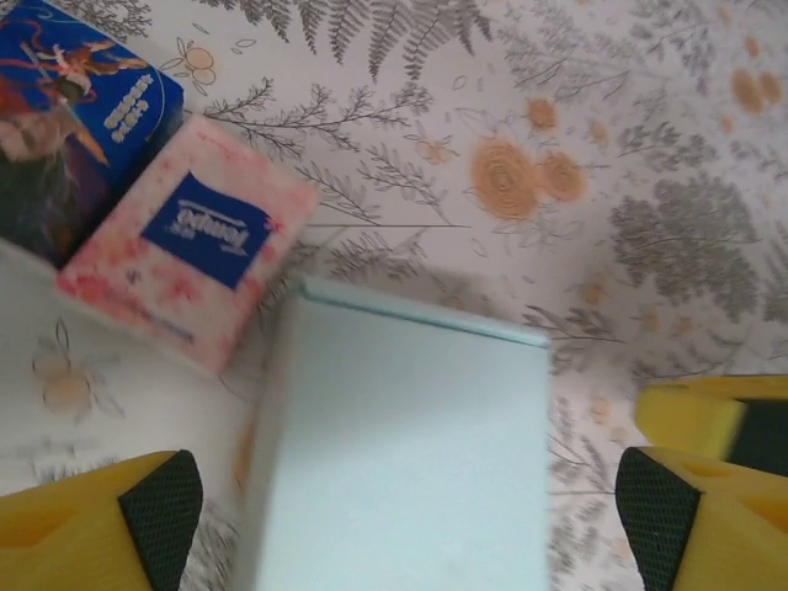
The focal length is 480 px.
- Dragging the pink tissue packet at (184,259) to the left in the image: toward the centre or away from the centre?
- Away from the centre
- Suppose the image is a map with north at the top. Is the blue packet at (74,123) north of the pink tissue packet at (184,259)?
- Yes
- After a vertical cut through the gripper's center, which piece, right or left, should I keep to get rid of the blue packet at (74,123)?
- Right
